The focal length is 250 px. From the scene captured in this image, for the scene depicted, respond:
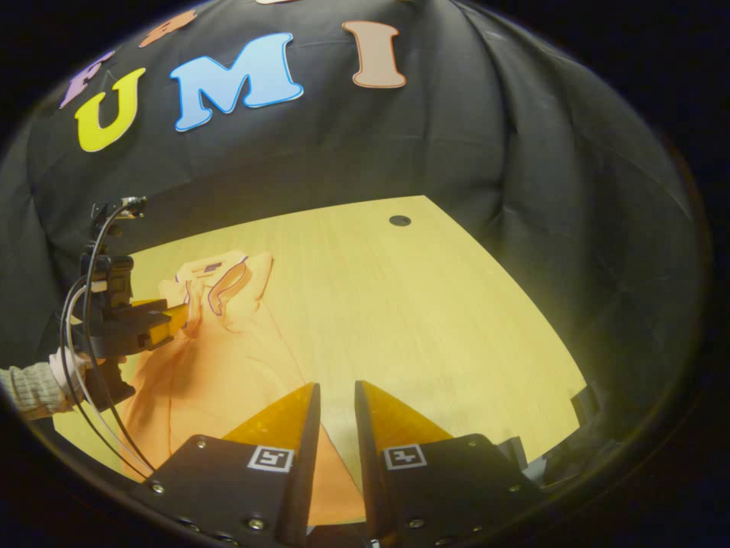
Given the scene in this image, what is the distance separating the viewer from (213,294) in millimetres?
364

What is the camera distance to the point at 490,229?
72.5cm

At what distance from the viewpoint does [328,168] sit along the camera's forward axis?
0.61m

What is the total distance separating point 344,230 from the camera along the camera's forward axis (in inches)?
22.64

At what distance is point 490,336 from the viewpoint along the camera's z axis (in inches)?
12.68

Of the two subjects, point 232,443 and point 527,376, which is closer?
point 232,443

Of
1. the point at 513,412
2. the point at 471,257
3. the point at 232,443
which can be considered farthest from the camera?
the point at 471,257

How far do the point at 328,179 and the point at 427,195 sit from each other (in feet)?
1.01

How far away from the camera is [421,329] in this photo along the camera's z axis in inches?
13.49

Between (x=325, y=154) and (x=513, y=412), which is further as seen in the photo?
(x=325, y=154)

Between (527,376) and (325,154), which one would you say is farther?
(325,154)

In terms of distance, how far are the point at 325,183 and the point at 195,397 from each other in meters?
0.64

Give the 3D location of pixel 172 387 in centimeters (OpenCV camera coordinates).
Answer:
(-27.7, 19.0, 23.8)

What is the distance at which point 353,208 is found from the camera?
26.73 inches

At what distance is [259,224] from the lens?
0.63 meters

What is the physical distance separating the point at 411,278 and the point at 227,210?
562 millimetres

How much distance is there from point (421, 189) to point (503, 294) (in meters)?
0.46

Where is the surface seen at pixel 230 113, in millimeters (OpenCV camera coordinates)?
(-331, -481, 428)

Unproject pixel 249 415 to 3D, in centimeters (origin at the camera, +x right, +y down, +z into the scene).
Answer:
(-13.8, 19.9, 22.9)

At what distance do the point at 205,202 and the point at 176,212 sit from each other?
121 millimetres

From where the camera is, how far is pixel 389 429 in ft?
0.29

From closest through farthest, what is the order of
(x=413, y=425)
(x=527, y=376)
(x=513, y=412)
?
(x=413, y=425) → (x=513, y=412) → (x=527, y=376)

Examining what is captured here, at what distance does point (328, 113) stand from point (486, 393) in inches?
28.78
